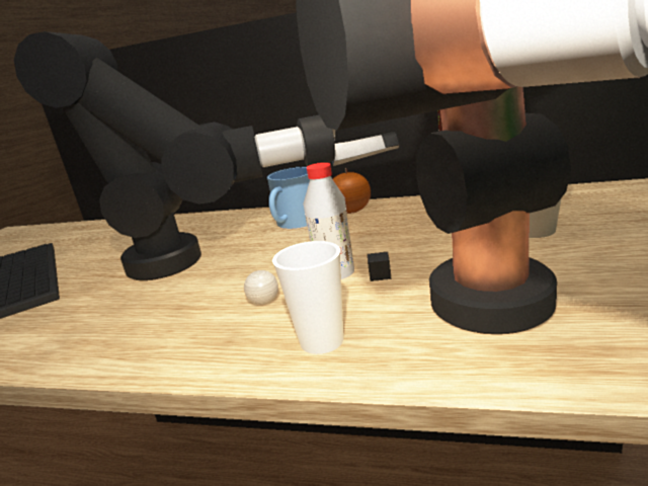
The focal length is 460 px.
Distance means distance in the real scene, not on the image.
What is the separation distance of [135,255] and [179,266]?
0.238 ft

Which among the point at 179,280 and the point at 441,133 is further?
the point at 179,280

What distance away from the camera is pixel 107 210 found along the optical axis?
66.8cm

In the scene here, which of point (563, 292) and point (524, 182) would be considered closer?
point (524, 182)

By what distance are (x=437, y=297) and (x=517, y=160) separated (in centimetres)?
15.5

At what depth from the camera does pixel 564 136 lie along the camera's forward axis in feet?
3.352

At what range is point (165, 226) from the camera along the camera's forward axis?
708 mm

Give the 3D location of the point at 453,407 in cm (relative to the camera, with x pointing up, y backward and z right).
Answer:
(-13.1, -36.8, 10.3)

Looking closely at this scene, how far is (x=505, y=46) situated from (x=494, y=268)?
283 mm

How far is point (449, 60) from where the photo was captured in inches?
8.62

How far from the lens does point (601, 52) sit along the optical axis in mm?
174

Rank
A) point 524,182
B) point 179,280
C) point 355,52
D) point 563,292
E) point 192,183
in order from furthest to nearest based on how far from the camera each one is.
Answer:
point 179,280, point 192,183, point 563,292, point 524,182, point 355,52

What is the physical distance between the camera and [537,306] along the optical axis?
0.432 metres

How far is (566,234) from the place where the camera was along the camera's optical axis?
24.76 inches

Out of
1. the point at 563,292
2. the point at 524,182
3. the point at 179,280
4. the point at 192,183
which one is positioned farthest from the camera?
the point at 179,280

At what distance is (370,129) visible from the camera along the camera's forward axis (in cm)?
111.6

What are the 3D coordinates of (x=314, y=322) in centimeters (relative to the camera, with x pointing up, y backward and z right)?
(-7.6, -44.1, -0.9)

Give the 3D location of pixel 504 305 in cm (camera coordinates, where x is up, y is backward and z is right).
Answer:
(-5.8, -42.9, 16.8)

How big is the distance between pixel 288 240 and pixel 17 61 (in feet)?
1.454

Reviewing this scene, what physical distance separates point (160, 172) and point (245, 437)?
3.836ft

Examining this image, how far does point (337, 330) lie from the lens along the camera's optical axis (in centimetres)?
45.7

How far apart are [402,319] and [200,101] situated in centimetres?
91.9

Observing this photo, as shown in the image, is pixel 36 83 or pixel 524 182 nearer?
pixel 524 182
